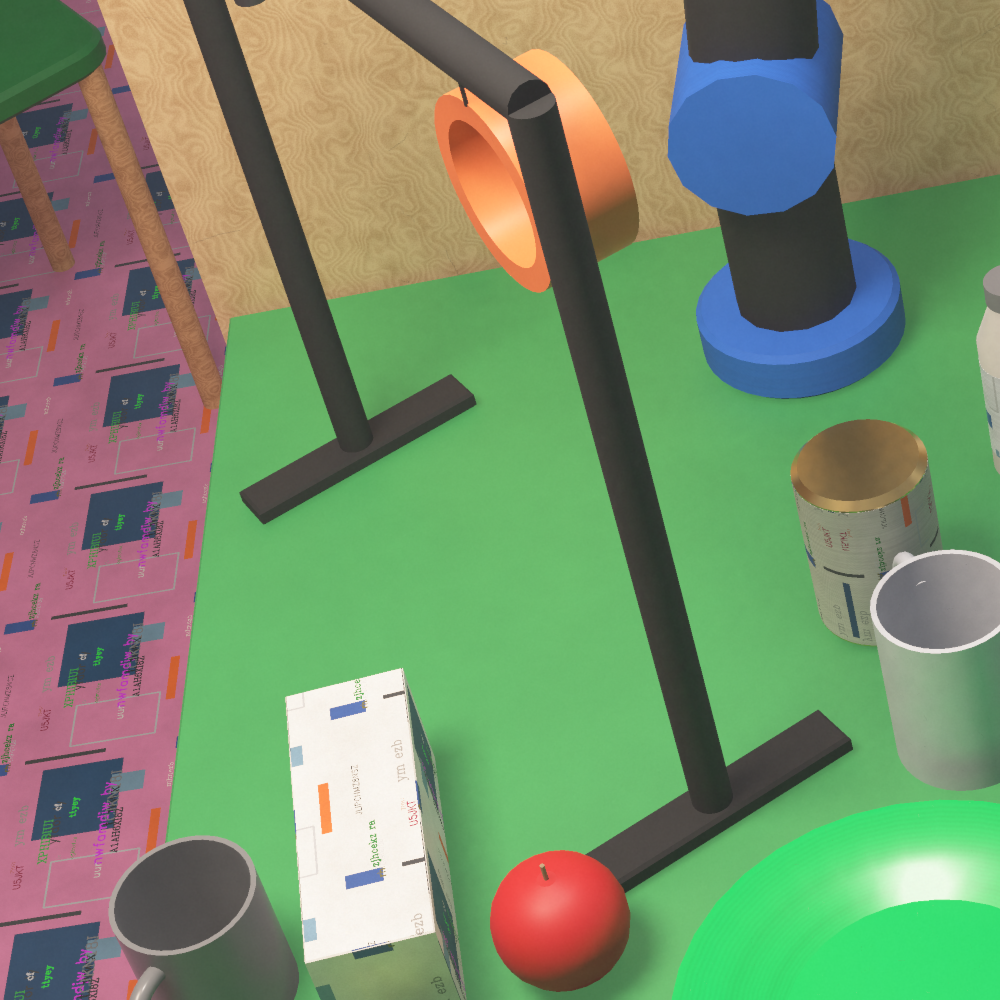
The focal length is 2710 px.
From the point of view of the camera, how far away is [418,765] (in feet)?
4.69

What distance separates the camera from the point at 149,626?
105.49 inches

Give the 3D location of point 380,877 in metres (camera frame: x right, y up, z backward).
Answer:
(-0.060, -0.189, -1.359)

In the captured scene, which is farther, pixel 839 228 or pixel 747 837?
pixel 839 228

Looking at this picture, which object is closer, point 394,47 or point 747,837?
point 747,837

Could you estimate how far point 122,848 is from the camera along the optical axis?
8.067 feet

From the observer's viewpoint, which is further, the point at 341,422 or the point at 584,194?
the point at 341,422

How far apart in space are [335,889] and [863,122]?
27.25 inches

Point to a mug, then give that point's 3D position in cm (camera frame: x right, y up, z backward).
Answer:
(942,683), at (22.2, -9.2, -136.0)

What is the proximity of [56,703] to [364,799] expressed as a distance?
127.7 cm

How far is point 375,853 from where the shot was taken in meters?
1.37

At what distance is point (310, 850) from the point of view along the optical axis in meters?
1.38

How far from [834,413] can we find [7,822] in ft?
3.74

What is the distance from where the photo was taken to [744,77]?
1533 mm

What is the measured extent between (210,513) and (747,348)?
0.36 m

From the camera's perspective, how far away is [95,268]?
3.18 m

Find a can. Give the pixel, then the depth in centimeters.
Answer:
(861, 515), 143.3 centimeters

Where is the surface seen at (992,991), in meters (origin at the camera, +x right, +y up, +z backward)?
(0.238, -0.238, -1.309)

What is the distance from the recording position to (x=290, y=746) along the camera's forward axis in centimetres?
144.3
